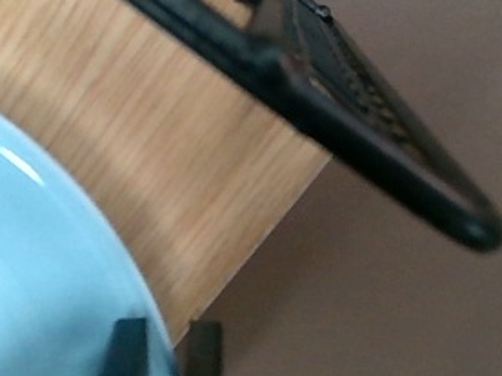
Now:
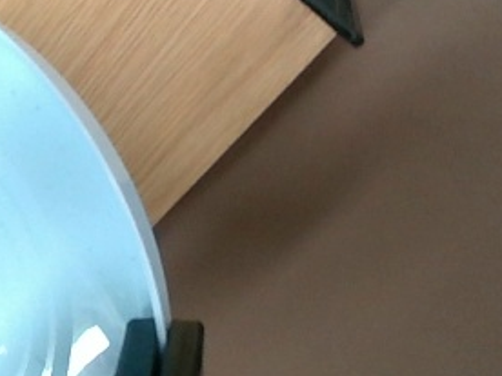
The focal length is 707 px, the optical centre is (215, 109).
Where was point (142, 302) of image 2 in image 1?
moved
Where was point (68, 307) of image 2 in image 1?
moved
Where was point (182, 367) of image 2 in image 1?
on the gripper
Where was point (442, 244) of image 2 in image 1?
out of view
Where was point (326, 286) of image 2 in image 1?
out of view
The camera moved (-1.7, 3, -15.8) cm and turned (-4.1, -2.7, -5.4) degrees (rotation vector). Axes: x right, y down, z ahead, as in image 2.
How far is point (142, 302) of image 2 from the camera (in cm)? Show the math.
Same point in image 1: it moved, so can't triangulate
Depth ≈ 17.3 cm
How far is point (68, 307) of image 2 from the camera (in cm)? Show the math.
Same point in image 1: it moved, so can't triangulate
Depth ≈ 18.9 cm
